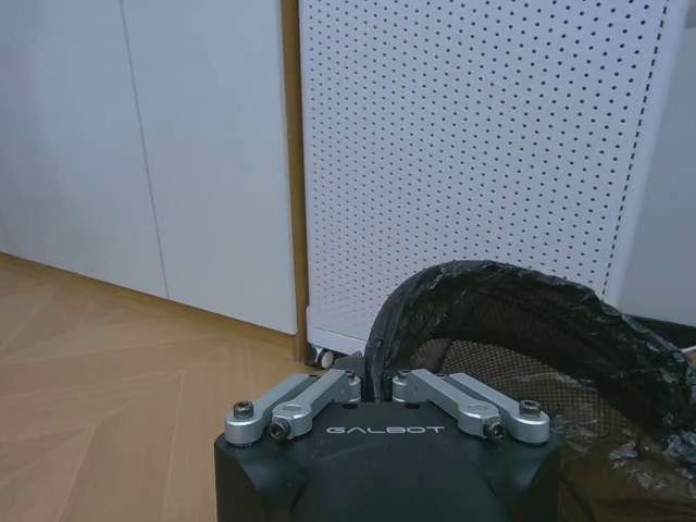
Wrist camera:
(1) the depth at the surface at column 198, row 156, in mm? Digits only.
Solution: 907
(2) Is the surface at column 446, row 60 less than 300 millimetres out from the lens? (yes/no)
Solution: No
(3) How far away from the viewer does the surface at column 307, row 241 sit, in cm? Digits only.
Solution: 87.6
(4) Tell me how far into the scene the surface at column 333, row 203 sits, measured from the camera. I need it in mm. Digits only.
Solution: 803
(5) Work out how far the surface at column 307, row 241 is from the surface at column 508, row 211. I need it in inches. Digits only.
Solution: 15.7
